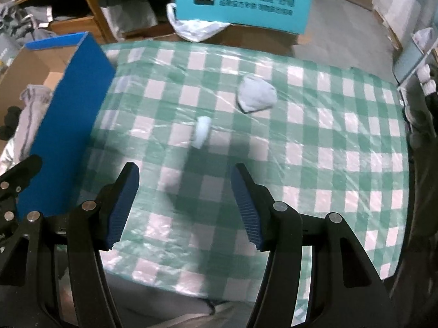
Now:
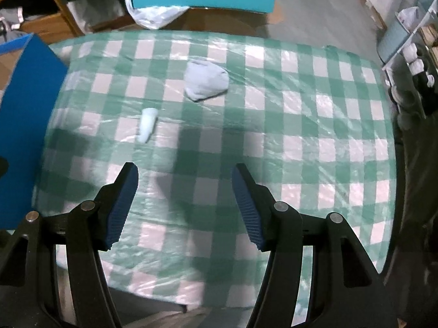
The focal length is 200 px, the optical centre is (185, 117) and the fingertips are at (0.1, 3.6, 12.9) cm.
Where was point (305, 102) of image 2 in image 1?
[336, 118]
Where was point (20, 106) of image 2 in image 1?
[69, 104]
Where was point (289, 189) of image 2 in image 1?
[322, 194]
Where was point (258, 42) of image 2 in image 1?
[298, 63]
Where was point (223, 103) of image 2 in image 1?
[269, 116]
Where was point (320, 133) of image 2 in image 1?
[348, 146]
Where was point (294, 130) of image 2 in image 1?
[327, 142]
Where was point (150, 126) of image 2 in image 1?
[205, 133]
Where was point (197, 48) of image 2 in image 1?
[246, 65]
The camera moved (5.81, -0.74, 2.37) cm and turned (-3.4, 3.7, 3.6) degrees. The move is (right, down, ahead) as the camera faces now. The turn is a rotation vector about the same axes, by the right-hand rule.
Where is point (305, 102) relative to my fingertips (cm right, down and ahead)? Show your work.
Match in image 1: (336, 118)
Lens distortion: too large to triangulate
Estimated depth: about 26.7 cm
Right of the camera: about 18.5 cm
Down from the camera: about -2.3 cm
Offset = (right, down, depth) - fingertips = (18.5, -2.3, 26.7) - (0.1, 3.6, 12.9) = (18.4, -5.9, 13.8) cm
Between the fingers? no
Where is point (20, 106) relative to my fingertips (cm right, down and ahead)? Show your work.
Match in image 1: (69, 104)
Lens distortion: too large to triangulate
Estimated depth: about 21.8 cm
Right of the camera: about -24.2 cm
Down from the camera: about -1.6 cm
Offset = (right, down, depth) - fingertips = (-24.2, -1.6, 21.8) - (0.1, 3.6, 12.9) = (-24.3, -5.2, 8.9) cm
Between the fingers? no
